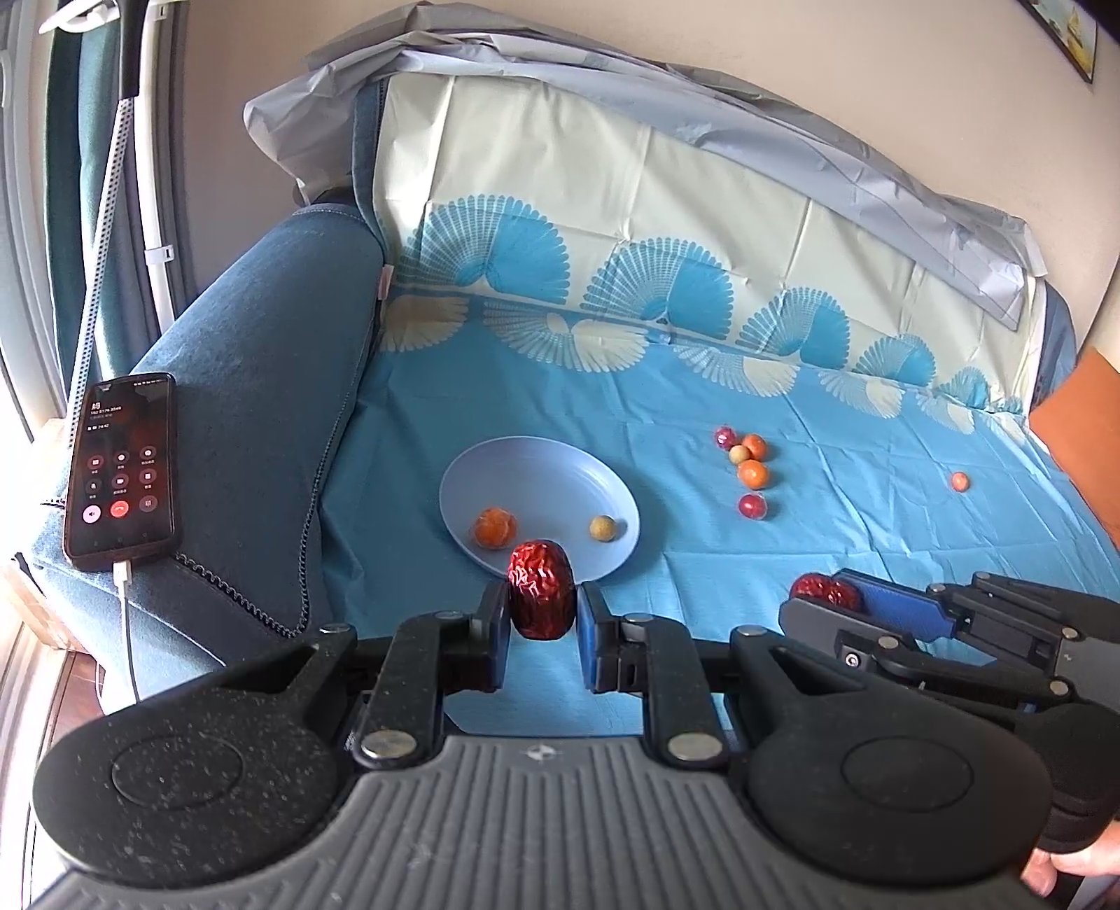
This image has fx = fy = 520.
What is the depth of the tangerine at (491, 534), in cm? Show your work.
Real size ~ 3.9 cm
Opposite edges: (485, 548), (504, 510)
Apparent size = sqrt((504 - 485)**2 + (548 - 510)**2) = 42 px
Depth = focal length * real size / apparent size = 520 * 3.9 / 42 = 48.3 cm
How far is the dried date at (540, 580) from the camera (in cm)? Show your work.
Real size ~ 2.9 cm
Opposite edges: (536, 539), (546, 640)
Apparent size = sqrt((546 - 536)**2 + (640 - 539)**2) = 101 px
Depth = focal length * real size / apparent size = 520 * 2.9 / 101 = 14.9 cm
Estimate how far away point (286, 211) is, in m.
0.849
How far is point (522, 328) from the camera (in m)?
0.808
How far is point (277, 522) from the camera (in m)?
0.345
